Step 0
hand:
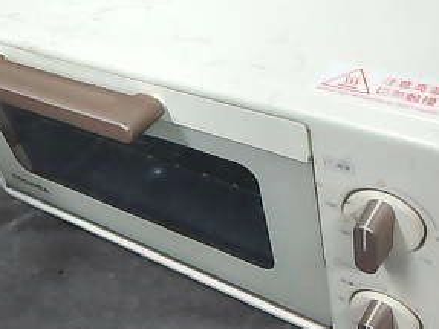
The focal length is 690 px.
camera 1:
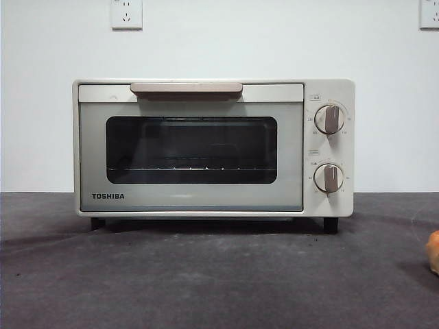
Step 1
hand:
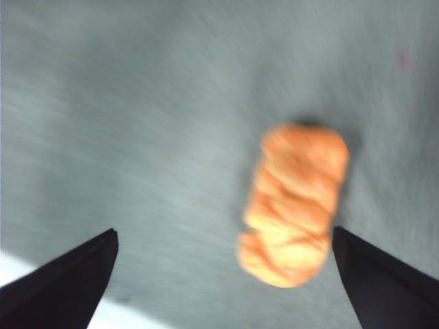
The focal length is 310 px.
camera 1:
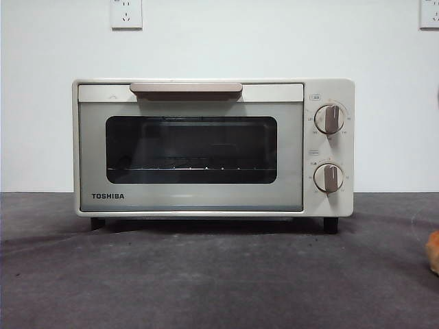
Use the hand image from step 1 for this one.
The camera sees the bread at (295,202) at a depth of 21 cm.
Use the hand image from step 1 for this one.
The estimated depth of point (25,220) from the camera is 31 cm.
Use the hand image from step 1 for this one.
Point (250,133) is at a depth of 26 cm.
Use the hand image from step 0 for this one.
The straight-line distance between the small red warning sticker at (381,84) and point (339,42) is 4 cm.
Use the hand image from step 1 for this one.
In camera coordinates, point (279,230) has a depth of 21 cm.
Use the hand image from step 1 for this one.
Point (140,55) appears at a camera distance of 29 cm.
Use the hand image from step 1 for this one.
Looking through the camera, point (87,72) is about 31 cm away.
